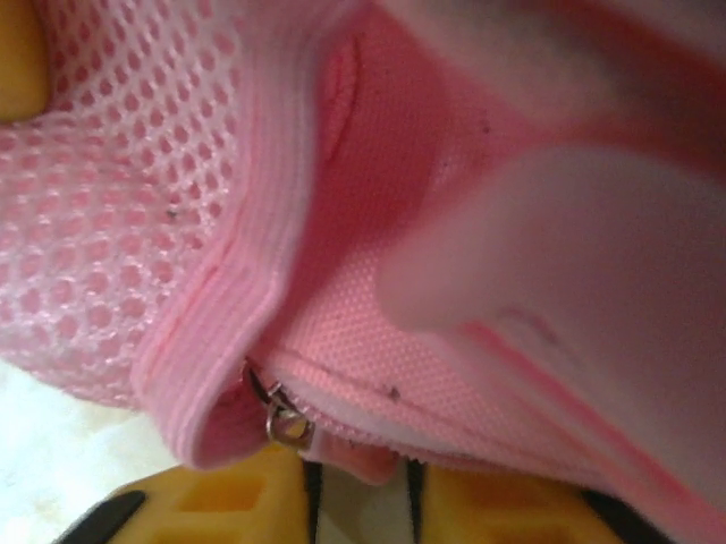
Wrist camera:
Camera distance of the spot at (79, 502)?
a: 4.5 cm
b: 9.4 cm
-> b
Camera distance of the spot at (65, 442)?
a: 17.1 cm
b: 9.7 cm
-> b
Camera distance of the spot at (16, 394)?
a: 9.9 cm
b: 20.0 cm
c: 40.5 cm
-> a
